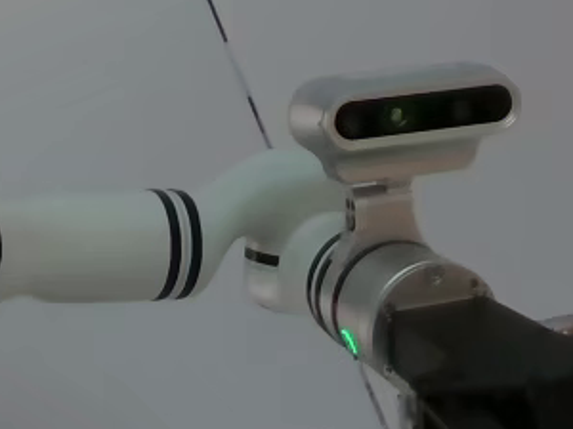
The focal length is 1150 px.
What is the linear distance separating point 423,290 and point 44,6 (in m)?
0.517

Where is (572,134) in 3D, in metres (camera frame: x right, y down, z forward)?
(0.234, -0.066, 0.956)

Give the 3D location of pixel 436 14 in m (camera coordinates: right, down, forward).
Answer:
(0.122, -0.163, 0.943)

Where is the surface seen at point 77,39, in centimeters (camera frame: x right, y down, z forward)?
(-16.4, -13.8, 90.4)

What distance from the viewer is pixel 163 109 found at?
3.004ft

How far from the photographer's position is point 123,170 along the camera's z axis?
0.913 meters

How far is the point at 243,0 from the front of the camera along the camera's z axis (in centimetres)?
92.8

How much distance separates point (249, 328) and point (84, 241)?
1.386 feet

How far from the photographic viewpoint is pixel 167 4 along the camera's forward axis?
913 mm

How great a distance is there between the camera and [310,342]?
3.078ft

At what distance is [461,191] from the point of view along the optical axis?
95.0 centimetres

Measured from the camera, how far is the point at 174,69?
915 millimetres

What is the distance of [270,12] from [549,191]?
27.1cm

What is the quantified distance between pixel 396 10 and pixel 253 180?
0.400 m

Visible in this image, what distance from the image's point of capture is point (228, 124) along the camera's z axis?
0.923m

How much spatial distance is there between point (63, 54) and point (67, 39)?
0.012 metres

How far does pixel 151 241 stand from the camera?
541mm

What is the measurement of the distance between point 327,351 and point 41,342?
230 mm
